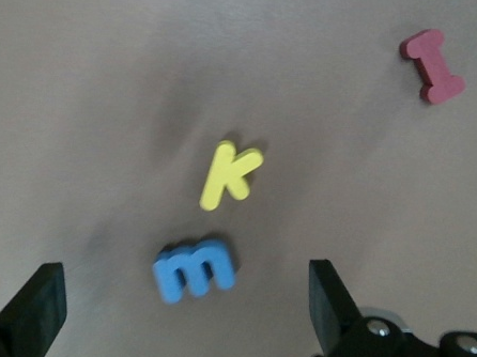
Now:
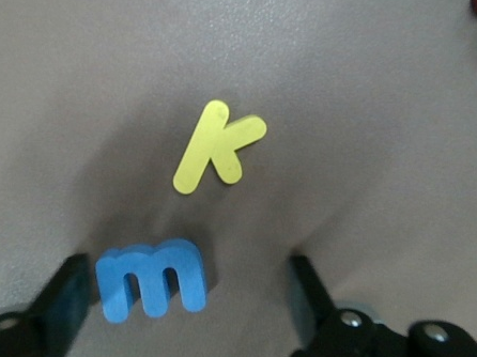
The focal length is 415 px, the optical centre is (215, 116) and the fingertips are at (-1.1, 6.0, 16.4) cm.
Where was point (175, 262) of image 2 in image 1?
[209, 257]
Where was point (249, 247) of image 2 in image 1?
[260, 240]
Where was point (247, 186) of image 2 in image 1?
[253, 199]
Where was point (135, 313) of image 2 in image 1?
[185, 295]
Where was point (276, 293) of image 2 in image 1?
[282, 270]
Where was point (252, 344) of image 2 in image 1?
[269, 306]
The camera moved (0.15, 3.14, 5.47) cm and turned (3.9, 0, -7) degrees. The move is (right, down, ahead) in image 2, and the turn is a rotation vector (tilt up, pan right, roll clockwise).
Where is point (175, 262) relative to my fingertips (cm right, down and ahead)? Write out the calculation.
Same point in image 1: (209, 257)
Lens distortion: small
Corrected for the turn = (209, 257) rotated by (-3.9, 0, 7) degrees = (190, 287)
Disparity in y = 287 - 262 = 25 px
Pixels from centre = 287 - 116 = 171 px
Depth = (focal length × move down - pixels from centre × move ahead) / disparity = (415 × 3.14 - 171 × 5.47) / 25 = (1303.1 - 935.37) / 25 = 367.73 / 25 = 14.7 cm
Right of the camera = (x - centre x) × depth / focal length = (175 - 215) × 14.7 / 415 = -1.4 cm
Down from the camera = (y - centre y) × depth / focal length = (262 - 116) × 14.7 / 415 = 5.2 cm
From the fingertips = (right, down, depth) - fingertips = (-1.4, 5.2, 14.7) - (-1.1, 6.0, 16.4) = (-0.3, -0.8, -1.7) cm
Would closing now pinch that exact spot? maybe
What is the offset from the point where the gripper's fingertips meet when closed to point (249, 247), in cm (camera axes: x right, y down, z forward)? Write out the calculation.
Same point in image 1: (260, 240)
Lens distortion: small
Corrected for the turn = (260, 240) rotated by (-3.9, 0, 7) degrees = (243, 276)
Disparity in y = 276 - 247 = 29 px
Pixels from centre = 276 - 116 = 160 px
Depth = (focal length × move down - pixels from centre × move ahead) / disparity = (415 × 3.14 - 160 × 5.47) / 29 = (1303.1 - 875.2) / 29 = 427.9 / 29 = 14.8 cm
Right of the camera = (x - centre x) × depth / focal length = (249 - 215) × 14.8 / 415 = 1.2 cm
Down from the camera = (y - centre y) × depth / focal length = (247 - 116) × 14.8 / 415 = 4.7 cm
From the fingertips = (right, down, depth) - fingertips = (1.2, 4.7, 14.8) - (-1.1, 6.0, 16.4) = (2.3, -1.3, -1.6) cm
Would closing now pinch that exact spot? maybe
